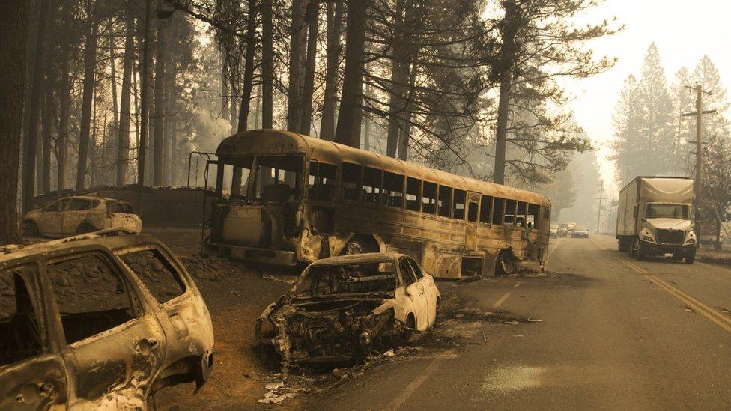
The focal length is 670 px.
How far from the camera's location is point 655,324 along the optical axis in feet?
38.0

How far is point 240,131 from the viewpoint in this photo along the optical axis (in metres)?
17.5

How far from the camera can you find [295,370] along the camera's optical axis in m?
8.52

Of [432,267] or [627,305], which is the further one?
[432,267]

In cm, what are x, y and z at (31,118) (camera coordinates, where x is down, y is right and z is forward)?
(-340, -1308, 2609)

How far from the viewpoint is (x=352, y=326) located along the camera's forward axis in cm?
840

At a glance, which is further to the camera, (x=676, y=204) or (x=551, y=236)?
(x=551, y=236)

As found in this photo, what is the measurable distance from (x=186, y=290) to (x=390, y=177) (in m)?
12.0

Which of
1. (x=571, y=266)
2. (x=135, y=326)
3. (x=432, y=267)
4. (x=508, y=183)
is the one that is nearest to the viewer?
(x=135, y=326)

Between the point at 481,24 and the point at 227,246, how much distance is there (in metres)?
10.9

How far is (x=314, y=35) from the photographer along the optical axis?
27.0 m

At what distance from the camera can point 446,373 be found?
25.2 feet

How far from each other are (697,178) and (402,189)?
3209 centimetres

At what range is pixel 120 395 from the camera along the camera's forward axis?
4434 millimetres

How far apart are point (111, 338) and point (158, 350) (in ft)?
1.33

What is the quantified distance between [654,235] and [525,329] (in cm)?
2268

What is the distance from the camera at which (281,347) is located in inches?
330

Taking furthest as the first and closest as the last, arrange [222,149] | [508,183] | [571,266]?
[508,183]
[571,266]
[222,149]

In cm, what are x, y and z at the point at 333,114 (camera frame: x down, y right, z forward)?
(-497, -173, 3628)

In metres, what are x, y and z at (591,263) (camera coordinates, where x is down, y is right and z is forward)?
(2.52, 9.89, 29.20)

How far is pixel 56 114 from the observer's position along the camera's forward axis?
3388cm

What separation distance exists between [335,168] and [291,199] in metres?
1.37

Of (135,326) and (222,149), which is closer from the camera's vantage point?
(135,326)
